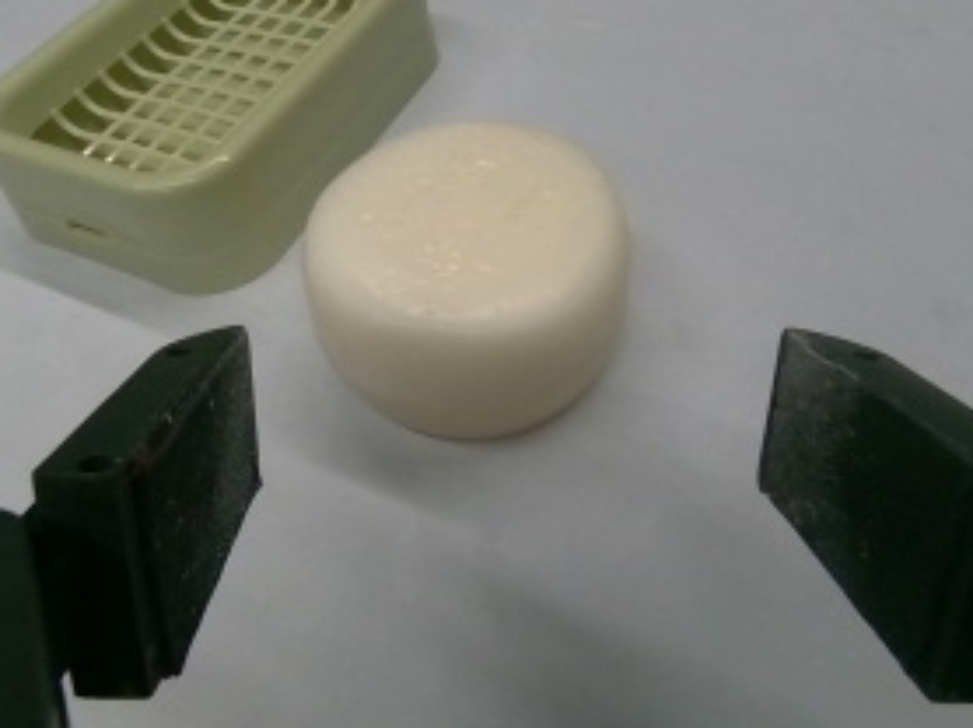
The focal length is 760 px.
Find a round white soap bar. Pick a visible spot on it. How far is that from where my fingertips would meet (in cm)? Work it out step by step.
Where the fingertips would meet: at (506, 393), depth ≈ 11.2 cm
Round white soap bar: at (467, 246), depth ≈ 14.2 cm
Forward = object depth - fingertip depth = 14.2 - 11.2 = 3.0 cm
Right of the fingertips ≈ -0.5 cm
Down from the fingertips ≈ -2.6 cm
Straight-line distance = sqrt(forward^2 + right^2 + down^2) = sqrt(3.0^2 + (-0.5)^2 + (-2.6)^2) = 4.0 cm
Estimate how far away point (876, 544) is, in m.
0.079
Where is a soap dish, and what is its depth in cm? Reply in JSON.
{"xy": [173, 127], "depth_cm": 21.1}
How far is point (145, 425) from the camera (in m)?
0.074
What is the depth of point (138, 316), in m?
0.192
